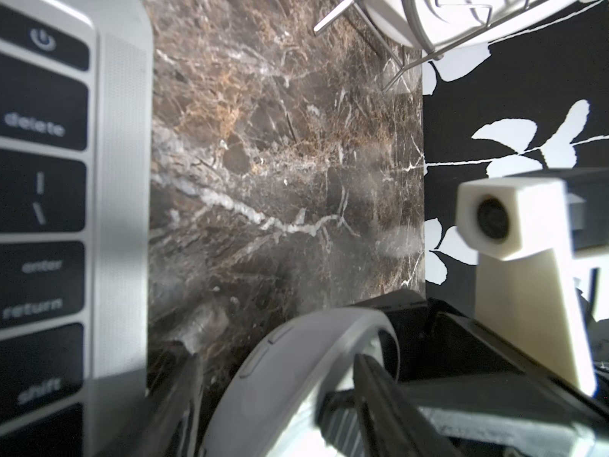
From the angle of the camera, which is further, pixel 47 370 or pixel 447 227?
pixel 447 227

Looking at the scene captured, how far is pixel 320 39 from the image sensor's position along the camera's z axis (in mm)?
176

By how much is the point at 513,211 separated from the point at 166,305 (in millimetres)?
134

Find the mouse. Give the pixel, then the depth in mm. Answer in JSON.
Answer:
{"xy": [292, 379], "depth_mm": 86}

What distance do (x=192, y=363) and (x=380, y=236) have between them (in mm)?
244

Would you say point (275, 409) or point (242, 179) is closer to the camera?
point (275, 409)

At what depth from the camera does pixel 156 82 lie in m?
0.081

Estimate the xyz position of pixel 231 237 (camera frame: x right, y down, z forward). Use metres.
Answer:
(-0.033, 0.003, 0.112)

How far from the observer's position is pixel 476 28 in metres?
0.222

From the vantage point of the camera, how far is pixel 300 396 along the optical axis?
0.081m

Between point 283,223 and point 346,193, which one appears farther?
point 346,193

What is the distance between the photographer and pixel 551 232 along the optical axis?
10.3 cm

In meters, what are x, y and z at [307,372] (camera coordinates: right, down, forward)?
(0.000, 0.044, 0.086)

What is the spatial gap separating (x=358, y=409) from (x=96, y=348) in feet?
0.261

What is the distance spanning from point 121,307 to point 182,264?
0.027m

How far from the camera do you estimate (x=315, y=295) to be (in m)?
0.177

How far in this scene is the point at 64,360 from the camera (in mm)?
56

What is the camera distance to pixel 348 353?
0.095 meters
